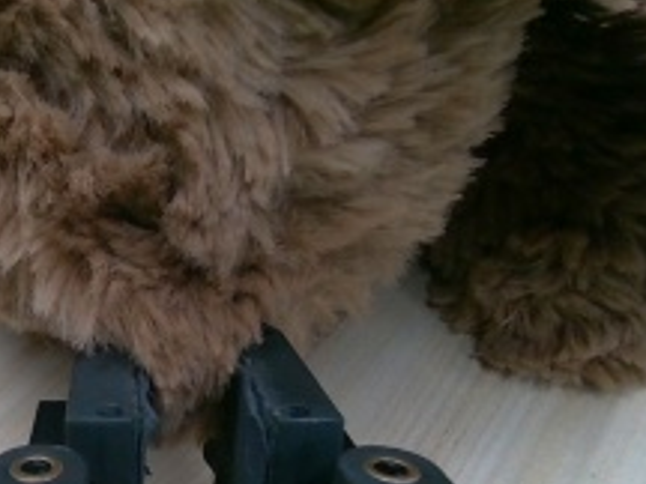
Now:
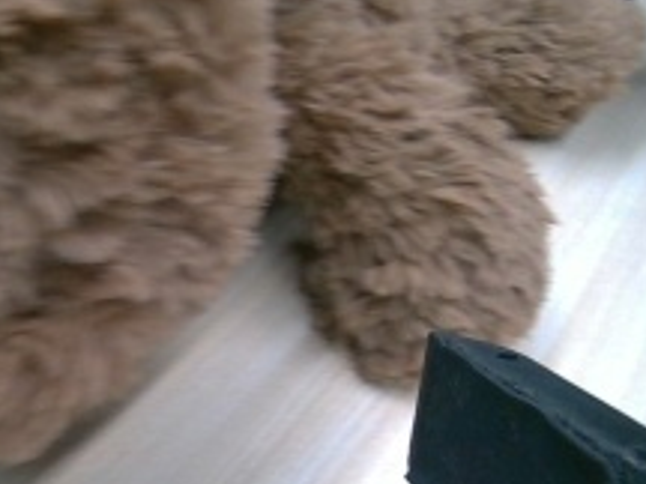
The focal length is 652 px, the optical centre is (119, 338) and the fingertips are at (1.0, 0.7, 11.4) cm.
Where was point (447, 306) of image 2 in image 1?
[617, 279]
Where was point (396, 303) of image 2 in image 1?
[547, 269]
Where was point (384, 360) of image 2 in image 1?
[521, 346]
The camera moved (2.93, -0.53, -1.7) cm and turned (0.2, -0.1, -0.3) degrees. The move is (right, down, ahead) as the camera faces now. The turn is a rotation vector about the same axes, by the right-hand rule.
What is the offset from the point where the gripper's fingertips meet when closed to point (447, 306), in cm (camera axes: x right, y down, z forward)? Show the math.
Match in image 1: (617, 279)
Lens distortion: small
Corrected for the turn = (617, 279) rotated by (-0.2, 0.1, 0.3) degrees = (619, 284)
Disparity in x = 619 − 447 = 172 px
Pixels from centre = 619 − 119 = 500 px
Depth = (focal length × move right − pixels from centre × move ahead) ÷ disparity = (652 × 2.93 − 500 × (-1.7)) ÷ 172 = (1910.36 − (-850)) ÷ 172 = 2760.36 ÷ 172 = 16.0 cm
Right of the camera = (x − centre x) × depth ÷ focal length = (447 − 119) × 16.0 ÷ 652 = 8.0 cm
Down from the camera = (y − centre y) × depth ÷ focal length = (306 − 338) × 16.0 ÷ 652 = -0.8 cm
From the fingertips = (right, down, depth) − fingertips = (8.0, -0.8, 16.0) − (1.0, 0.7, 11.4) = (7.0, -1.5, 4.6) cm
Would the fingertips close on that exact spot? no
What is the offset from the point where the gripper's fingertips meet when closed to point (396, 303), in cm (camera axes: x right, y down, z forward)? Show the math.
Match in image 1: (547, 269)
Lens distortion: small
Corrected for the turn = (547, 269) rotated by (-0.2, 0.1, 0.3) degrees = (549, 273)
Disparity in x = 549 − 396 = 153 px
Pixels from centre = 549 − 119 = 430 px
Depth = (focal length × move right − pixels from centre × move ahead) ÷ disparity = (652 × 2.93 − 430 × (-1.7)) ÷ 153 = (1910.36 − (-731)) ÷ 153 = 2641.36 ÷ 153 = 17.3 cm
Right of the camera = (x − centre x) × depth ÷ focal length = (396 − 119) × 17.3 ÷ 652 = 7.3 cm
Down from the camera = (y − centre y) × depth ÷ focal length = (303 − 338) × 17.3 ÷ 652 = -0.9 cm
From the fingertips = (right, down, depth) − fingertips = (7.3, -0.9, 17.3) − (1.0, 0.7, 11.4) = (6.3, -1.6, 5.9) cm
Would the fingertips close on that exact spot? no
